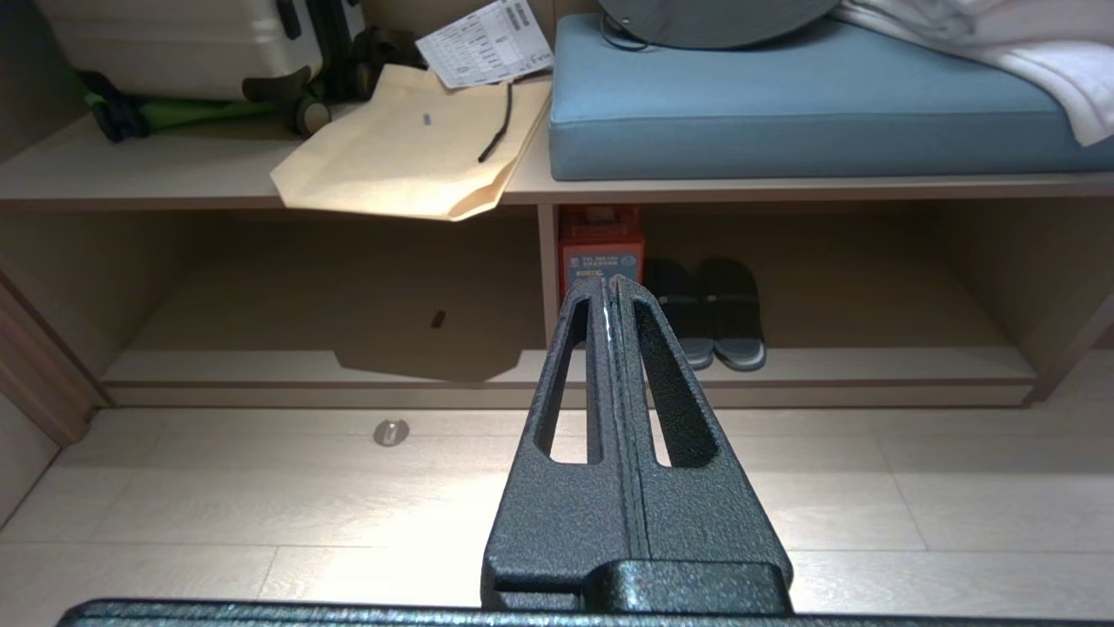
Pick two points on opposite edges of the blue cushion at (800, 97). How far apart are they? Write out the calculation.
Real size ≈ 58.7 cm
Opposite edges: (553, 97), (1050, 97)
Size in the image = 1050 - 553 = 497 px
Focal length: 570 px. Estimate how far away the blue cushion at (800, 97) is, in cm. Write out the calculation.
Depth = focal length · real size / size in the image = 570 · 58.7 / 497 = 67.3 cm
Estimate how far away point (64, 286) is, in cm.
90.9
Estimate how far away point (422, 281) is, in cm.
113.2
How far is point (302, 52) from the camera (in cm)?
77.8
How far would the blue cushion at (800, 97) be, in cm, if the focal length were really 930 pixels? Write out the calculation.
Depth = focal length · real size / size in the image = 930 · 58.7 / 497 = 109.8 cm
